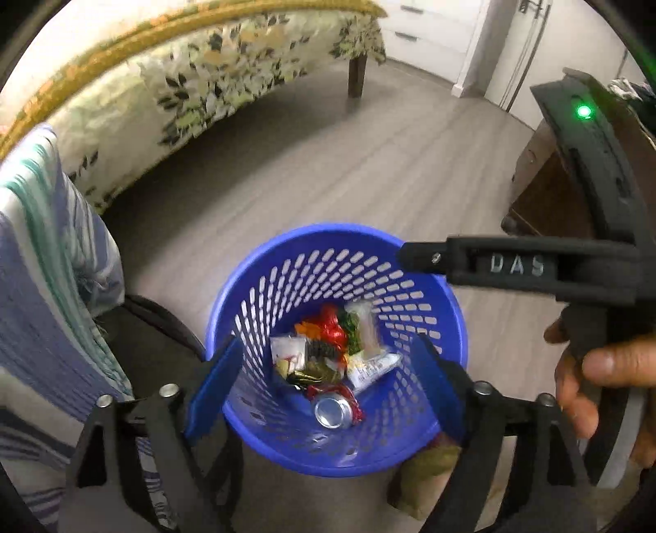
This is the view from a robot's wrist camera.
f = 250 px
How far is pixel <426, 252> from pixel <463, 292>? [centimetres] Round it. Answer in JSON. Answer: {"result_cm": 47}
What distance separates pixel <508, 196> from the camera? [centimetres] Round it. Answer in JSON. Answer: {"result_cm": 71}
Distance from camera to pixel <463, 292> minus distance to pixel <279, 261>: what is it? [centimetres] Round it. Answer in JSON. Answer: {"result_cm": 25}
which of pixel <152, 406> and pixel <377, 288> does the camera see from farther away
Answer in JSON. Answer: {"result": "pixel <377, 288>"}
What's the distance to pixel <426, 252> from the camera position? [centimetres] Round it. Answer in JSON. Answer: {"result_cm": 14}
